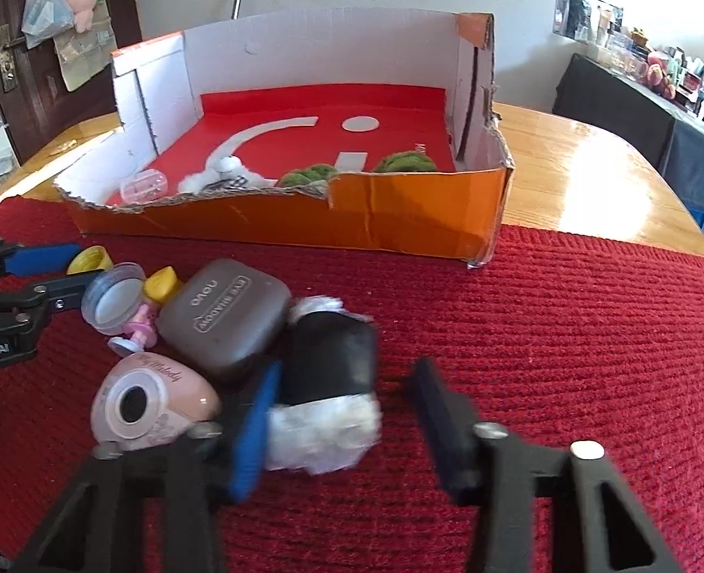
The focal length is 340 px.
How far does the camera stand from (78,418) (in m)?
0.105

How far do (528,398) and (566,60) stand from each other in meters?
1.369

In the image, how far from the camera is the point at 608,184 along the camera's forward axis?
23.8cm

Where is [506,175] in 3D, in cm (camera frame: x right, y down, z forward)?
(6.4, -4.6, 12.5)

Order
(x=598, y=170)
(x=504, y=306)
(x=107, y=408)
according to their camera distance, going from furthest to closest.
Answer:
(x=598, y=170) → (x=504, y=306) → (x=107, y=408)

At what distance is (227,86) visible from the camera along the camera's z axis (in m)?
0.291

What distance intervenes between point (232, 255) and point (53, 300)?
0.329ft

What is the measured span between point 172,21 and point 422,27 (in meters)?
1.461

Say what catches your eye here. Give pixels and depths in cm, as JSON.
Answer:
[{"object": "box", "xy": [292, 224], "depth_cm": 14.7}, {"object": "black-and-white roll", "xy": [331, 367], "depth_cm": 10.7}, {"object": "red knitted mat", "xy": [595, 367], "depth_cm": 12.0}]

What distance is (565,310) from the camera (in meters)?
0.141

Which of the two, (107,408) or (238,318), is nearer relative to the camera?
(107,408)

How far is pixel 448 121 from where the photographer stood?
0.274 m

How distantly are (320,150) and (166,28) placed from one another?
1510 mm

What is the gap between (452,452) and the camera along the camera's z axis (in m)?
0.071

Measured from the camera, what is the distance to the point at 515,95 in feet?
3.426

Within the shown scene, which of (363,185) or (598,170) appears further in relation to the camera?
(598,170)

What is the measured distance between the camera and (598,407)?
0.108 m

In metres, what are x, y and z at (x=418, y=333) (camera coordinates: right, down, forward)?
(0.027, 0.019, 0.137)
